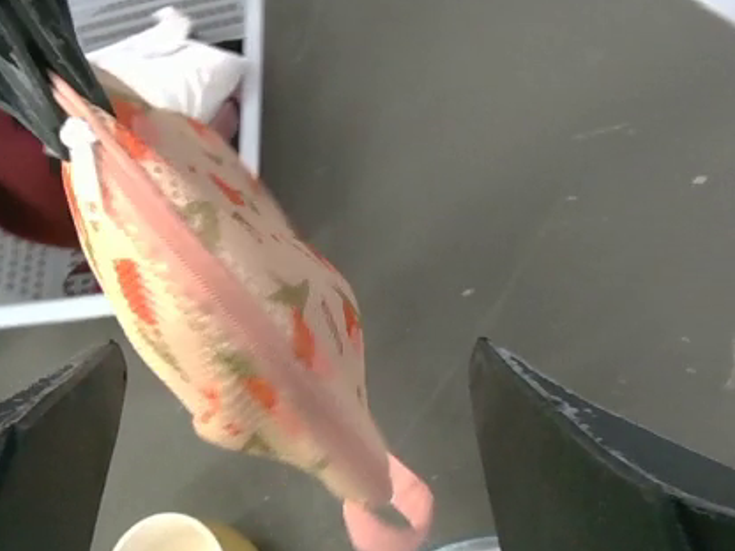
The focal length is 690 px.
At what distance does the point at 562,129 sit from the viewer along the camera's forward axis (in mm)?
563

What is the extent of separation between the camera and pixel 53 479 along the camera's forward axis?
0.103 m

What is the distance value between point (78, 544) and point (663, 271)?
469mm

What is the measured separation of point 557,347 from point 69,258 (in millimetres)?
420

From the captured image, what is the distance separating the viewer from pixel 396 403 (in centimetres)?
50.9

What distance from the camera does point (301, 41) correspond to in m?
0.657

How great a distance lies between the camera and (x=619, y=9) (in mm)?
596

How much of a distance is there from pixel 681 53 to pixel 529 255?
0.691 feet

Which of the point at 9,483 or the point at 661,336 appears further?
the point at 661,336

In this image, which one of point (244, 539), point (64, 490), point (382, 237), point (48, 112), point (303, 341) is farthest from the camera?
point (382, 237)

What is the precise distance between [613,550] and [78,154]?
0.455 ft

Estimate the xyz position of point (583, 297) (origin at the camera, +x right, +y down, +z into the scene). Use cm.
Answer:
(15.4, 1.6, 50.9)

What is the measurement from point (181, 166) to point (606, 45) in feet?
1.659

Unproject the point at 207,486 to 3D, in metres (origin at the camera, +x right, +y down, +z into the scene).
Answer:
(-0.121, 0.159, 0.515)

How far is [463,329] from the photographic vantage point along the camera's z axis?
519mm

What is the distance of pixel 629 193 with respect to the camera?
0.531 metres

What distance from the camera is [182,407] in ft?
1.781

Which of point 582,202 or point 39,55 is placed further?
point 582,202

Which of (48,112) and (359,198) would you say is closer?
(48,112)

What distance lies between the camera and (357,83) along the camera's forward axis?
2.049ft

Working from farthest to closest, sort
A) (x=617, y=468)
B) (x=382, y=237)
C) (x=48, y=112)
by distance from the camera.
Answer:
1. (x=382, y=237)
2. (x=48, y=112)
3. (x=617, y=468)

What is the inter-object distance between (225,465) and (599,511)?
46.7 centimetres

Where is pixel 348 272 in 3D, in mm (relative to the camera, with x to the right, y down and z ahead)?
(-16, -2, 556)
